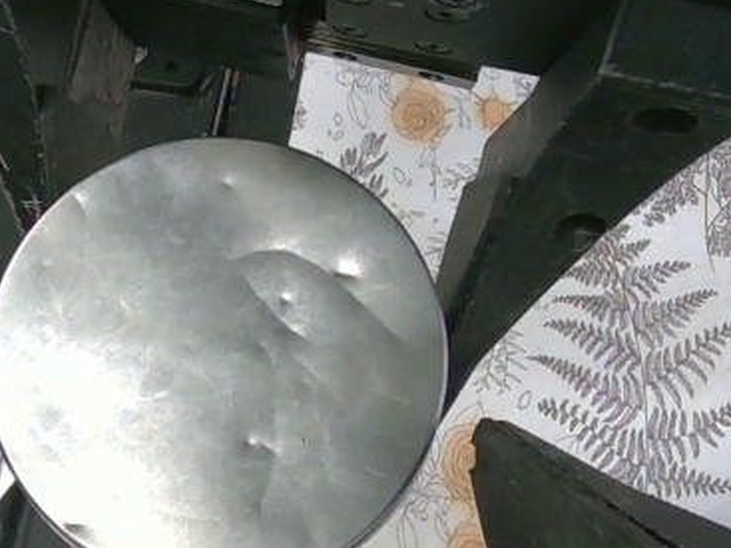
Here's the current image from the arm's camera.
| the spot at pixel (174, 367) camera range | 0.146 m. |
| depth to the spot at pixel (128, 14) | 0.180 m. |
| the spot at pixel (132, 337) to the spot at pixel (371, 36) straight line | 0.068 m. |
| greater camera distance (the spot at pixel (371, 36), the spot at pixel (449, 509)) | The spot at pixel (449, 509). |
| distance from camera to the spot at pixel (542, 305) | 0.423 m. |
